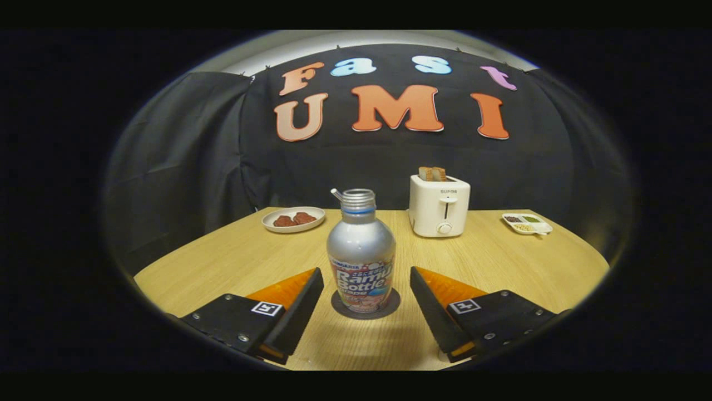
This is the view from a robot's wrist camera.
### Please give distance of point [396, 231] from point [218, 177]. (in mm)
Close to 1019 mm.

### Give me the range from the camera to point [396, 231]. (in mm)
Approximately 486 mm.

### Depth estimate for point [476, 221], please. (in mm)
About 506 mm.

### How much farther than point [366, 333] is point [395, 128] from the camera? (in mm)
520 mm, approximately.

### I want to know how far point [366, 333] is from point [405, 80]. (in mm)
Somewhere around 956 mm.

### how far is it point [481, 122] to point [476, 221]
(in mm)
Approximately 495 mm.

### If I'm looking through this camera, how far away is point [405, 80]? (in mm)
Roughly 600 mm from the viewpoint.

